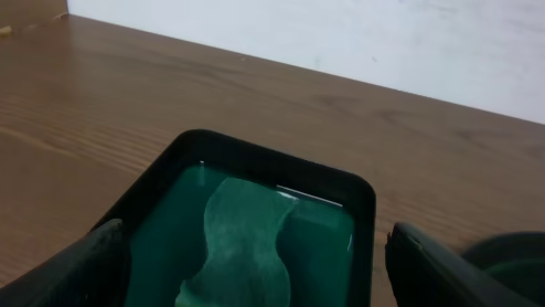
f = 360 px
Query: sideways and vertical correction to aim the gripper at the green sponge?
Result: Translate 12 millimetres left and 130 millimetres down.
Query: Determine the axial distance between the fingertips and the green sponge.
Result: Roughly 91 millimetres ahead of the tips.
